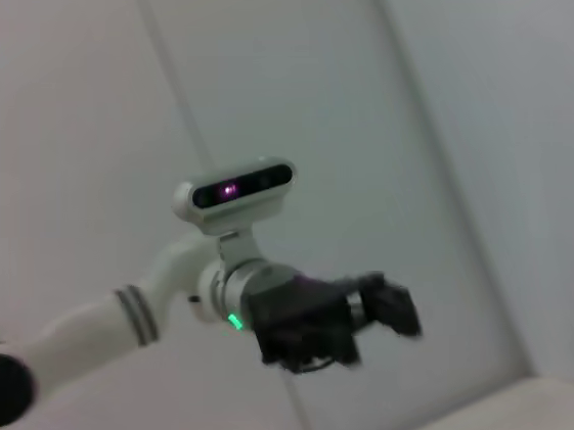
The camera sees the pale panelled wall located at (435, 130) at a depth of 0.97 meters.
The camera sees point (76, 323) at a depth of 0.56 meters.
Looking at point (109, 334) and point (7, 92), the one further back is point (7, 92).
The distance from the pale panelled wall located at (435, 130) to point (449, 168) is 0.06 meters.
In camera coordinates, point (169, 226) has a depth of 0.91 meters.
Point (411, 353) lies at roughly 0.97 meters from the camera.
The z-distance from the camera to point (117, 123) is 0.90 meters.
